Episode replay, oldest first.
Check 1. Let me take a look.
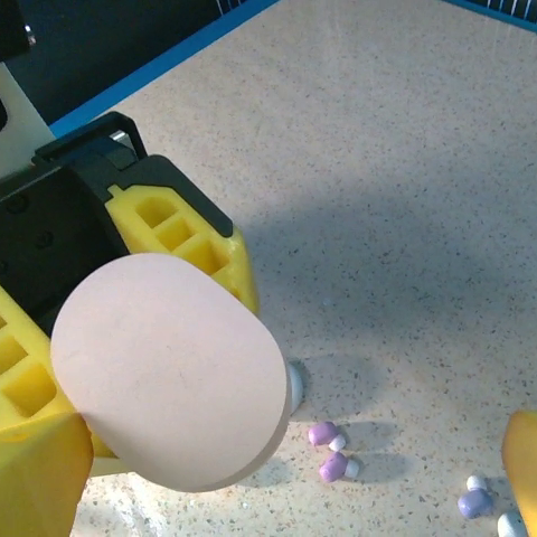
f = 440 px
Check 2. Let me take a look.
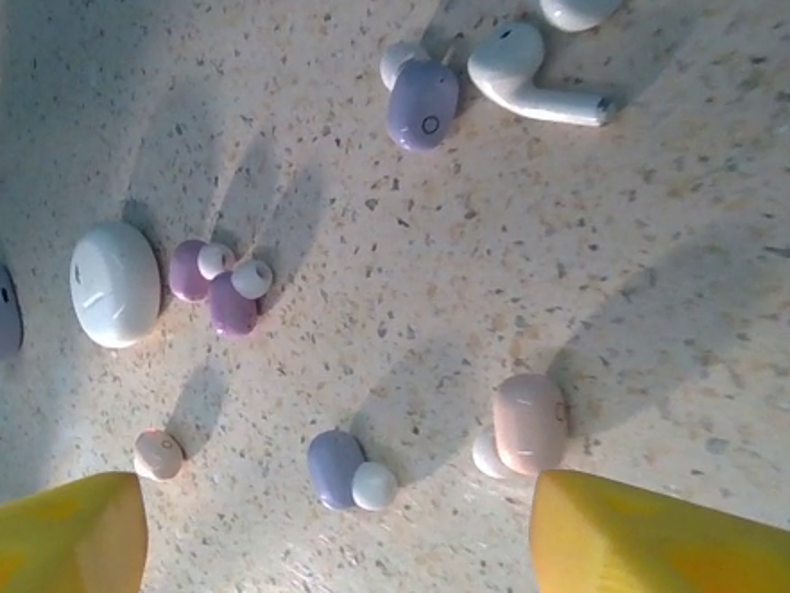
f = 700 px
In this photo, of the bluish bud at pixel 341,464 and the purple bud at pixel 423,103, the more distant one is the bluish bud.
